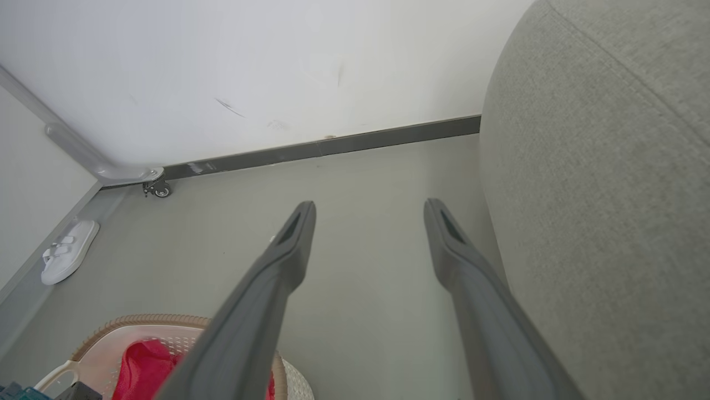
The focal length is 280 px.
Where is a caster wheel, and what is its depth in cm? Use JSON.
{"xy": [158, 188], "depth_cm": 71.0}
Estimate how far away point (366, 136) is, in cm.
61.9
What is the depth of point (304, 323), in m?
0.424
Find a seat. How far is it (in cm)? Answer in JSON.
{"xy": [598, 194], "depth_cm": 13.4}
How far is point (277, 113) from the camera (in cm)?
59.0
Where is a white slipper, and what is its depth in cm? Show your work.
Location: (69, 250)
Edges: (60, 241), (80, 264)
Apparent span = √((80 − 60)² + (264 − 241)²) = 30 px
True span ≈ 6.9 cm
Depth = focal length × true span ÷ apparent span = 280 × 6.9 ÷ 30 = 64.4 cm
